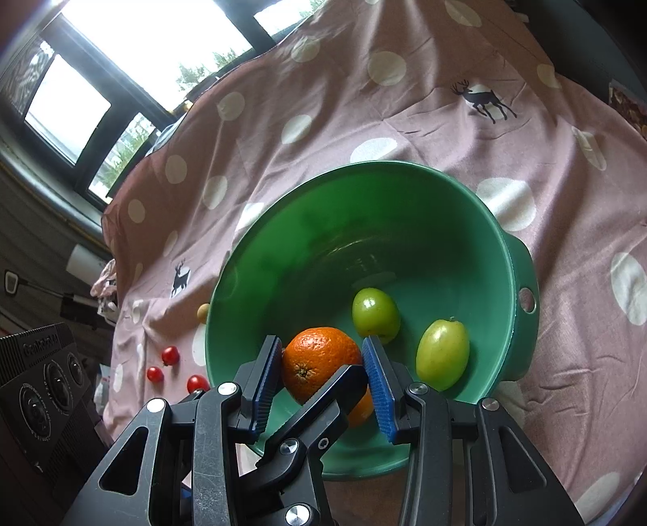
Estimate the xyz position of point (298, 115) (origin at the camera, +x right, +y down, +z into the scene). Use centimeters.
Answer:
(-4.3, -29.2, 38.1)

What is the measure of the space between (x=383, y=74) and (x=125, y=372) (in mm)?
766

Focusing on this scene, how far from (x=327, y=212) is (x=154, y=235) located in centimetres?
56.6

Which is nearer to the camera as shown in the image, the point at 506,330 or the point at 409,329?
the point at 506,330

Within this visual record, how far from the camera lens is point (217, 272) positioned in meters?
0.290

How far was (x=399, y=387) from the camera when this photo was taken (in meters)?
0.079

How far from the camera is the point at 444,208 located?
0.142 metres

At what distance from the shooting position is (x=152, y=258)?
0.554 meters

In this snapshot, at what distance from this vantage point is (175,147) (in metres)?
0.448

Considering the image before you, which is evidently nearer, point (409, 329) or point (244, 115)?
point (409, 329)

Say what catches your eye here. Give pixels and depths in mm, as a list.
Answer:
- matte pink cloth (404,117): 295 mm
- orange (322,362): 106 mm

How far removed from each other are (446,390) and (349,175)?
6.57 inches

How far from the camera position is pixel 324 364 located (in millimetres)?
106

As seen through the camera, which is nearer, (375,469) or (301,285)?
(375,469)

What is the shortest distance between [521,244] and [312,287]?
0.582 ft

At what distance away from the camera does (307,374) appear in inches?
4.17

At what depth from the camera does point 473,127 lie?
0.732ft

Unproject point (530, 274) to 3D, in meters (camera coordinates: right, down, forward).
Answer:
(0.096, -0.001, 0.086)
